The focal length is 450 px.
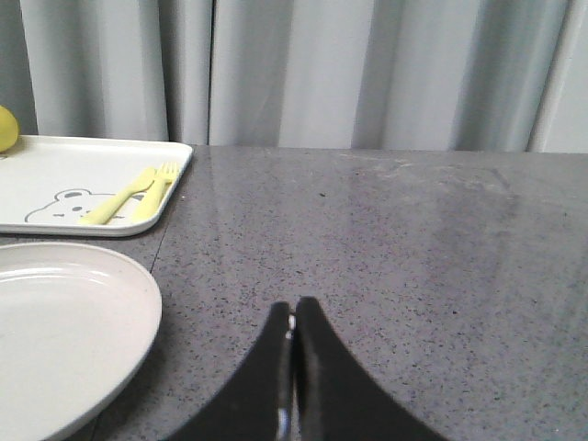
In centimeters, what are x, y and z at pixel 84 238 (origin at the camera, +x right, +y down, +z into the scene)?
(-19.2, 2.7, 42.3)

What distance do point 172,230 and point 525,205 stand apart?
1.373 ft

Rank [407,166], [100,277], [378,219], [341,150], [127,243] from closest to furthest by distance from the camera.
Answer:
[100,277] → [127,243] → [378,219] → [407,166] → [341,150]

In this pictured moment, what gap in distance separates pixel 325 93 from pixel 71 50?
378 millimetres

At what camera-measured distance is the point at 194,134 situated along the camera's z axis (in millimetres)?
708

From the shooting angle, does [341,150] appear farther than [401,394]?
Yes

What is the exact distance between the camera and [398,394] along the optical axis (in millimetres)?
274

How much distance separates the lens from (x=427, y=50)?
2.273ft

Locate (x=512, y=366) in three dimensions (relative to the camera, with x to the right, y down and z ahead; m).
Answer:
(0.146, 0.103, 0.301)

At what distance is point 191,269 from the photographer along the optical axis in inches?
15.12

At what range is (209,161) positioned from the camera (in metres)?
0.643

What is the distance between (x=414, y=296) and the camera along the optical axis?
36.7cm

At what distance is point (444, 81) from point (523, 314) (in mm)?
460

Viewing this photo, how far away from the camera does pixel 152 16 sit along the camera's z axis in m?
0.633

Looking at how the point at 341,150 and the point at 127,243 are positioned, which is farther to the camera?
the point at 341,150

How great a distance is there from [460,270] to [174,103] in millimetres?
494

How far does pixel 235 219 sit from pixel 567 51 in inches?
23.07

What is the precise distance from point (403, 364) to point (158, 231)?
0.862 ft

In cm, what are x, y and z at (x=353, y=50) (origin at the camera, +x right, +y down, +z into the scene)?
(9.2, -23.5, 67.2)

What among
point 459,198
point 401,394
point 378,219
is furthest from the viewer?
point 459,198

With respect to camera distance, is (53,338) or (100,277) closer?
(53,338)

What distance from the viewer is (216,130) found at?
70.4 cm

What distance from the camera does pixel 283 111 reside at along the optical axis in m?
0.723
